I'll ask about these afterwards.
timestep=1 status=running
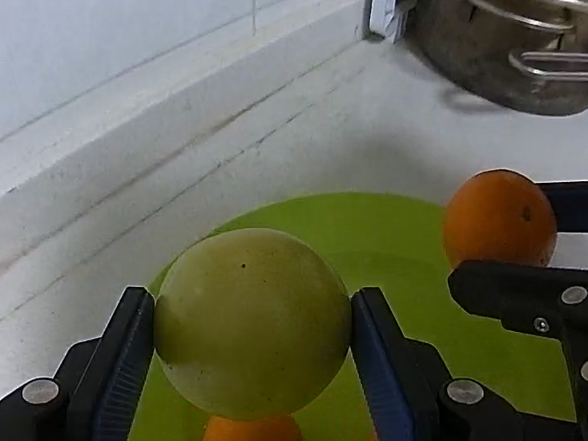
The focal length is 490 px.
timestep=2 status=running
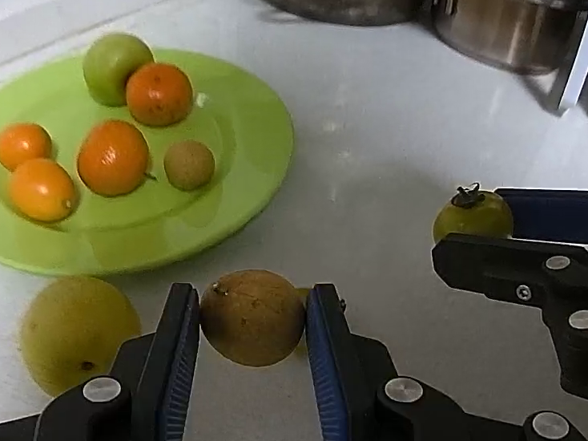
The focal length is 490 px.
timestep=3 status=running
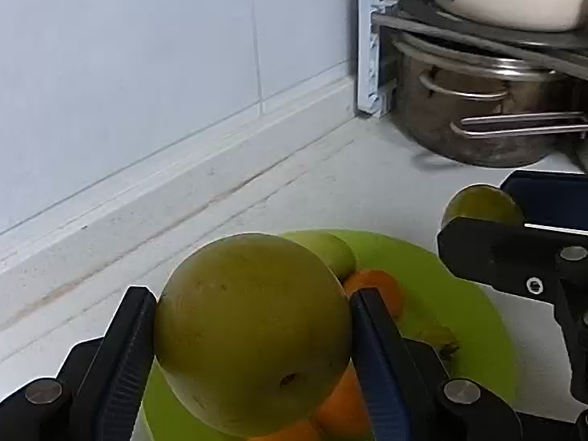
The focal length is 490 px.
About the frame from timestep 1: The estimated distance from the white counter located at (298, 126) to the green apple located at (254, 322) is 25.0 centimetres.
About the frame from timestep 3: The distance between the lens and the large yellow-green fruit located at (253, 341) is 9.7 centimetres.
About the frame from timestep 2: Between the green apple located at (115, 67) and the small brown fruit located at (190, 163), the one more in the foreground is the small brown fruit.
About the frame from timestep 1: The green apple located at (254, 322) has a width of 4.5 centimetres.
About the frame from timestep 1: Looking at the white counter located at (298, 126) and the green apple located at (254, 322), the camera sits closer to the green apple.
